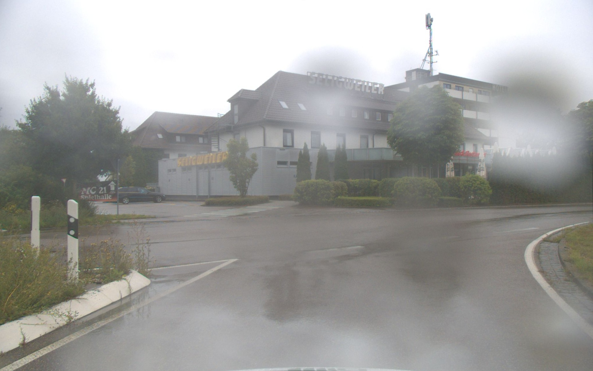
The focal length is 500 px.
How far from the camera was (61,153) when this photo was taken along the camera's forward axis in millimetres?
22696

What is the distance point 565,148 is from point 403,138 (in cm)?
1300

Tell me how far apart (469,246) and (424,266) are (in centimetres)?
265

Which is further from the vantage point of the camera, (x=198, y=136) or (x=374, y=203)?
(x=198, y=136)

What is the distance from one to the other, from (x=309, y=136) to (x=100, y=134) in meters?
25.8

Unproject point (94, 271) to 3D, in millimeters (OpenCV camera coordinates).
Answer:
(-2699, 1089, 6689)

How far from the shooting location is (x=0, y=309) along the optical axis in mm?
5127

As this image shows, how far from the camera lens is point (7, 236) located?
221 inches

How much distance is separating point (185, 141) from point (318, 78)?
94.7 ft

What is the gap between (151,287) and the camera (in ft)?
23.6

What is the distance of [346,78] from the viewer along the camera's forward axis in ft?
178

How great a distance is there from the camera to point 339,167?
38881mm

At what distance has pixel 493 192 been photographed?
28991 mm

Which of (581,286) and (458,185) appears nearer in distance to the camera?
(581,286)

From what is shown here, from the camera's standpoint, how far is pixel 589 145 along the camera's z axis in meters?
35.1

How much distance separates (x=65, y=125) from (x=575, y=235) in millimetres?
19968

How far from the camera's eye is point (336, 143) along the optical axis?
160ft

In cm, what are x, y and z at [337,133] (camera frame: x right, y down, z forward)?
(404, -484, 4901)

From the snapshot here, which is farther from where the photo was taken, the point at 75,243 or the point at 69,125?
the point at 69,125

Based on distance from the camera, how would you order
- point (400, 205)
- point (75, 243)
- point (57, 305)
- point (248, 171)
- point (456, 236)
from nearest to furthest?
point (57, 305)
point (75, 243)
point (456, 236)
point (400, 205)
point (248, 171)

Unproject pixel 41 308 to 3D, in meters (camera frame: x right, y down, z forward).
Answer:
(-2.75, 1.27, 5.42)

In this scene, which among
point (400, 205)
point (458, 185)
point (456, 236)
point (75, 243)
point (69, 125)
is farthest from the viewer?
point (458, 185)

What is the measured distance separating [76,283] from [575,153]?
31.6 meters
